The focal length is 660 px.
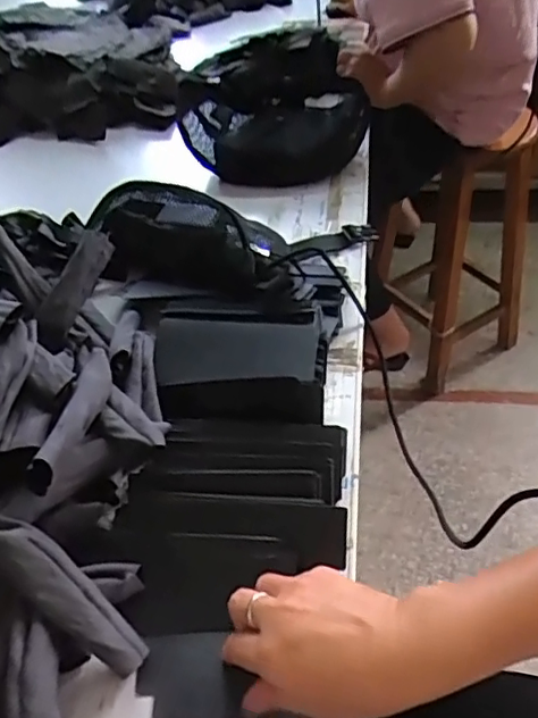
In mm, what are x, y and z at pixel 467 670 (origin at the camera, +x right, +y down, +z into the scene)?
(109, 172, 369)

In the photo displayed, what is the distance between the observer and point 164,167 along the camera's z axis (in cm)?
99.5

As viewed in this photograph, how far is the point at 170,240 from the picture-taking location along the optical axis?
0.760 metres

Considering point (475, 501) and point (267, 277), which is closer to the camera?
point (267, 277)

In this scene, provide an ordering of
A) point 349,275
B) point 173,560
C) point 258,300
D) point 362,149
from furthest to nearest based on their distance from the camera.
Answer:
point 362,149 > point 349,275 > point 258,300 > point 173,560

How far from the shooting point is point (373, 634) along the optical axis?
1.246ft

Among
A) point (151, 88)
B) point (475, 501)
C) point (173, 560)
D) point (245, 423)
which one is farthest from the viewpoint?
point (475, 501)

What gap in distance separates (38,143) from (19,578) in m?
0.823

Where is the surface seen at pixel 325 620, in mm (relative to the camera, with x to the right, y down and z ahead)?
(33, 152, 388)

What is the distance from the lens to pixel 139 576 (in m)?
0.488

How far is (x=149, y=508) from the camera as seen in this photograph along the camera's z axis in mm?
516

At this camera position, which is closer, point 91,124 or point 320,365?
point 320,365

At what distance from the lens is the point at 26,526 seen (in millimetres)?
462

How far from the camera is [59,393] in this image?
0.529m

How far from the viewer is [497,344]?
5.828ft

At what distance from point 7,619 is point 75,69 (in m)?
0.898

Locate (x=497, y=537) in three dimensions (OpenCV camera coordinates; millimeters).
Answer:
(468, 366, 1362)

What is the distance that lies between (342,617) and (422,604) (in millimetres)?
47

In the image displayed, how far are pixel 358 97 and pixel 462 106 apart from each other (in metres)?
0.256

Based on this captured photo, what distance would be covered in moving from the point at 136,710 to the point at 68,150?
2.847 feet

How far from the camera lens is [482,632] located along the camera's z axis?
1.227ft

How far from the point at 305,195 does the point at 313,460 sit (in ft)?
1.510

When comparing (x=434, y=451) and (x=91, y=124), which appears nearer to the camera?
(x=91, y=124)
